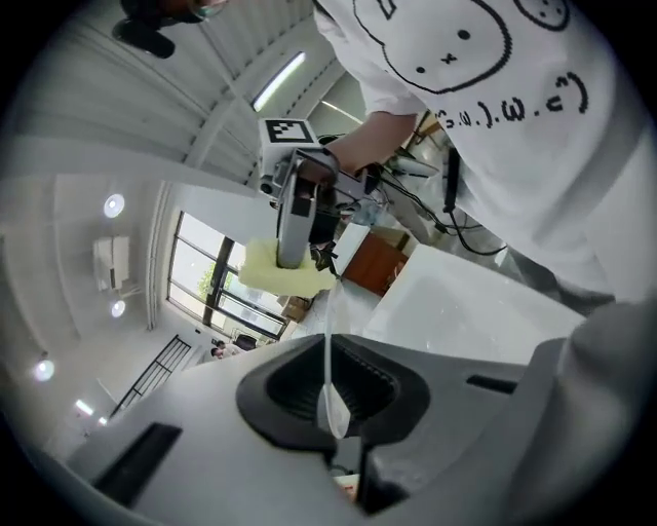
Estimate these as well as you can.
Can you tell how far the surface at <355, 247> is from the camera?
114.3 cm or so.
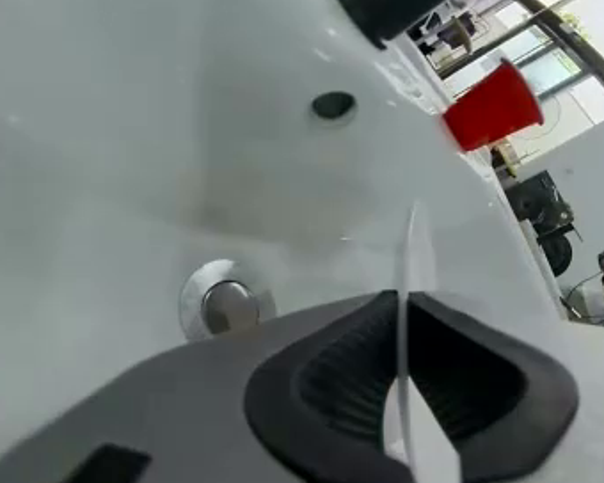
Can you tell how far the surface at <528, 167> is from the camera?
253.8 cm or so.
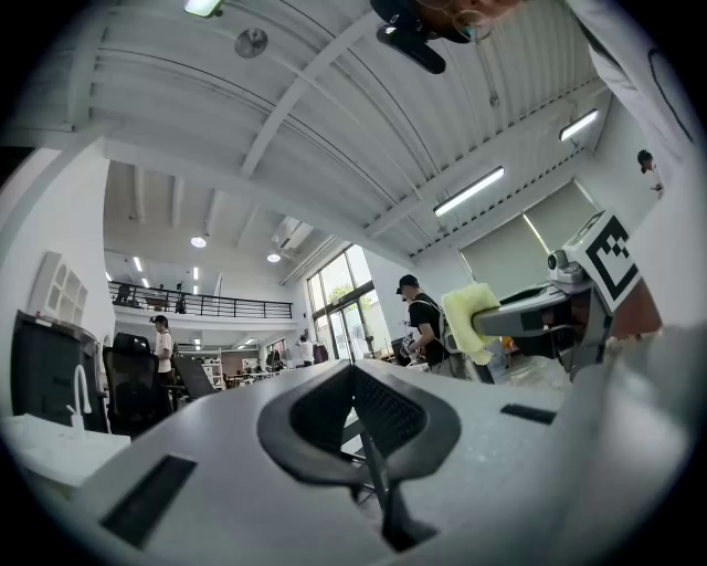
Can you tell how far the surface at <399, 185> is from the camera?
203.8 cm or so.
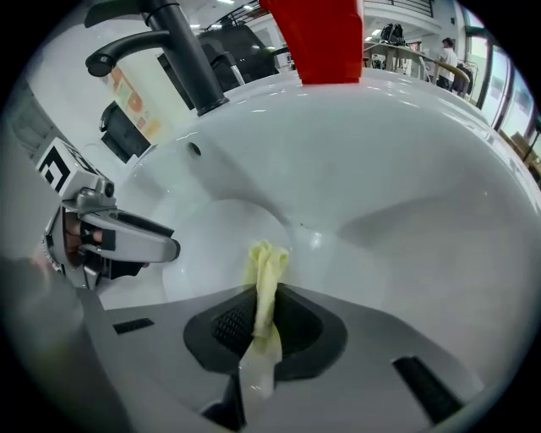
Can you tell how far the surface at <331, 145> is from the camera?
7.7 cm or so.
